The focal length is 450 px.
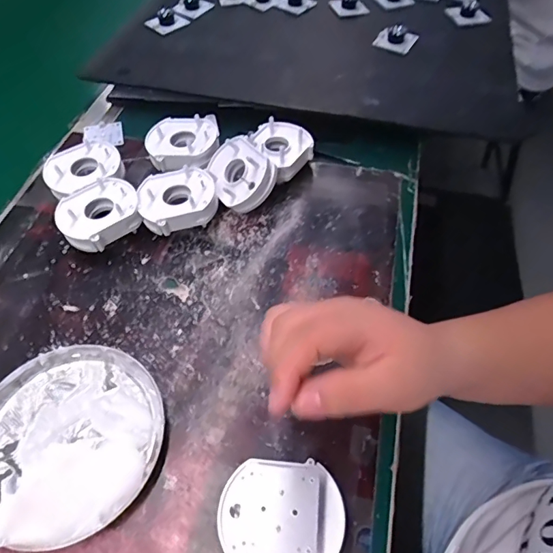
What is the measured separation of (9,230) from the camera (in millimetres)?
421

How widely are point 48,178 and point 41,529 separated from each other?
0.963 feet

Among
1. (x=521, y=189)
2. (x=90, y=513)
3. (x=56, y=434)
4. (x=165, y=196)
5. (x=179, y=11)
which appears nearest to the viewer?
(x=90, y=513)

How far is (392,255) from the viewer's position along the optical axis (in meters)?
0.40

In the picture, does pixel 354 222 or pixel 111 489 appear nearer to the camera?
pixel 111 489

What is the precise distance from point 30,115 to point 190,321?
0.71 metres

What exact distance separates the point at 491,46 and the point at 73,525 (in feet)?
2.20

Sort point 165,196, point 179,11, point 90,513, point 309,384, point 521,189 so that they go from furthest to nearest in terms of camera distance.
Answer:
point 521,189, point 179,11, point 165,196, point 90,513, point 309,384

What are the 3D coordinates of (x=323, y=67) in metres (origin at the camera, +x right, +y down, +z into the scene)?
(0.054, -0.238, 0.509)

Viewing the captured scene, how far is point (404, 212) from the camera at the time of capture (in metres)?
0.43

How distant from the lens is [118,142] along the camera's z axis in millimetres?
495

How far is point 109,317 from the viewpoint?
36.5cm

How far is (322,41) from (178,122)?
0.755ft

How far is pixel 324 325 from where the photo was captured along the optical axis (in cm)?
22.4

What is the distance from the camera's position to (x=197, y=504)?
0.931ft

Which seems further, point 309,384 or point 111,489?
point 111,489

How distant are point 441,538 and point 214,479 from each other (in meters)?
0.28

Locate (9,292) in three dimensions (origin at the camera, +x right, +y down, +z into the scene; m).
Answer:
(-0.227, 0.013, 0.379)

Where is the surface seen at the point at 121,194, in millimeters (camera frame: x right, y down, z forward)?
(-139, -73, 399)

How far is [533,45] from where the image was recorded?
1.00m

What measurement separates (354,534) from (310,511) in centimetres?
5.1

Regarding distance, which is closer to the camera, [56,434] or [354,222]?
[56,434]

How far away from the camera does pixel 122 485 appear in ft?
0.92
